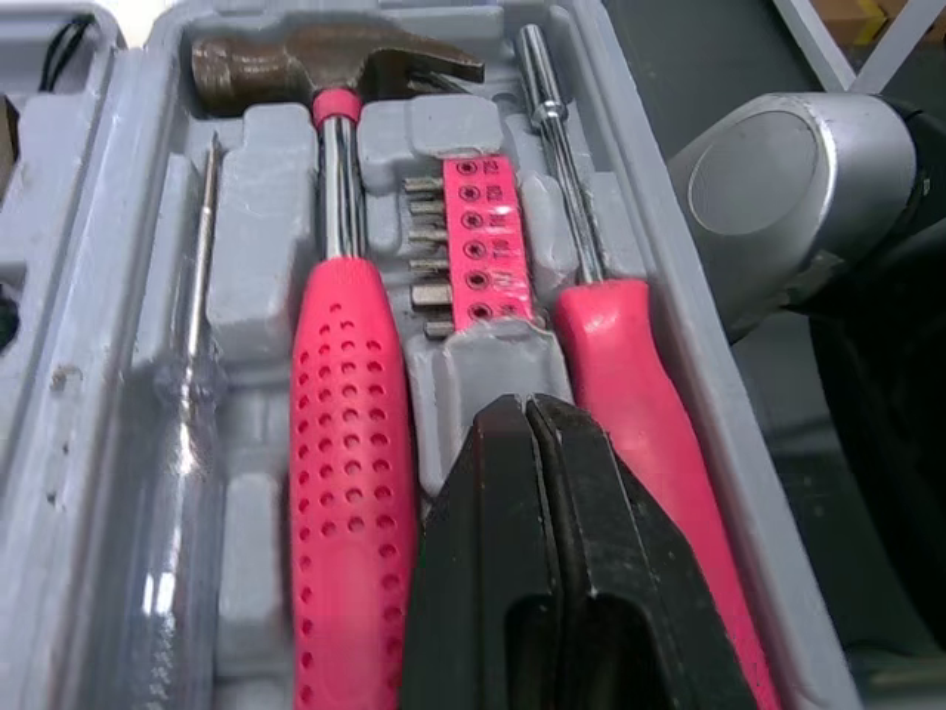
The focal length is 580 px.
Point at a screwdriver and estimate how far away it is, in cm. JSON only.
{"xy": [625, 391], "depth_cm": 10.6}
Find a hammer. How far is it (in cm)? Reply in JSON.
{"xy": [352, 496], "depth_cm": 9.5}
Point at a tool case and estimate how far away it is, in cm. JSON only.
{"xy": [104, 193], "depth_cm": 12.1}
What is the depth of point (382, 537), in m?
0.09
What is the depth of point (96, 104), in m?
0.14
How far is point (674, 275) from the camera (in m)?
0.12
